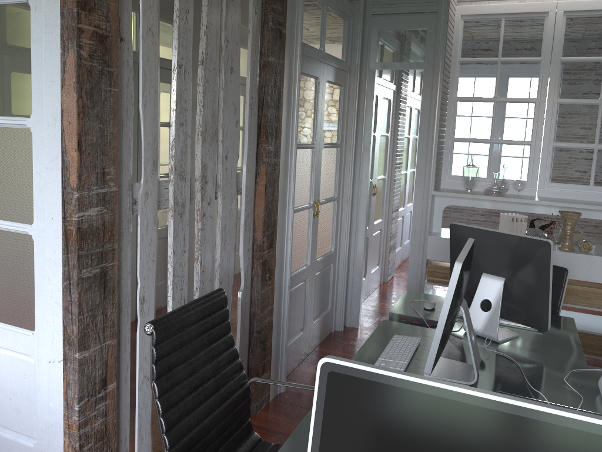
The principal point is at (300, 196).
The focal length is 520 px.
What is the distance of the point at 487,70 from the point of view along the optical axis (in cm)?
413

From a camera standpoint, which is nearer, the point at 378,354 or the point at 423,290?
the point at 378,354

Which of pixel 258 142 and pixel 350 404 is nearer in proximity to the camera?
pixel 350 404

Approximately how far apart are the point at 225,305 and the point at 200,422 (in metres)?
0.41

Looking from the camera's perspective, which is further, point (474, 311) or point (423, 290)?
point (423, 290)

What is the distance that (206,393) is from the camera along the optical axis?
1750 mm

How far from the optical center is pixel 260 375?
2.97 m

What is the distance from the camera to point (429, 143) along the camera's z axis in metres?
3.99

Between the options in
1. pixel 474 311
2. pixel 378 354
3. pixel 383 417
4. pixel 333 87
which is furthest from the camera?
pixel 333 87

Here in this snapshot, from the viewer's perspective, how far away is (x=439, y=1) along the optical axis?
3.86 m

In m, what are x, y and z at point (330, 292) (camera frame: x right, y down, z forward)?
(0.23, 0.76, 4.16)

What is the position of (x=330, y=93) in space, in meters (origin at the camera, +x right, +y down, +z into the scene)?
(0.21, -0.74, 3.76)

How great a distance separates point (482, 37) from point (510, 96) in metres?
0.52

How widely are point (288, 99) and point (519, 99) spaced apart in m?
2.08

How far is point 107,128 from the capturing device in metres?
1.70

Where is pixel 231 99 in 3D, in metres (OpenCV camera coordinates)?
(-0.33, -0.47, 2.48)

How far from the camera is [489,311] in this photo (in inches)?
91.7

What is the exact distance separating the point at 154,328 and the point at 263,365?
155 cm

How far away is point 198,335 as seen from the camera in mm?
1768

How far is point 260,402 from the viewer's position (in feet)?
9.87

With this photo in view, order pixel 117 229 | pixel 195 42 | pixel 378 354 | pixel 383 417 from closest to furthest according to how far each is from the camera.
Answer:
pixel 383 417
pixel 117 229
pixel 378 354
pixel 195 42

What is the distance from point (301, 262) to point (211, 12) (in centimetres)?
183

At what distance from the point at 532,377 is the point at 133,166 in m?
3.19
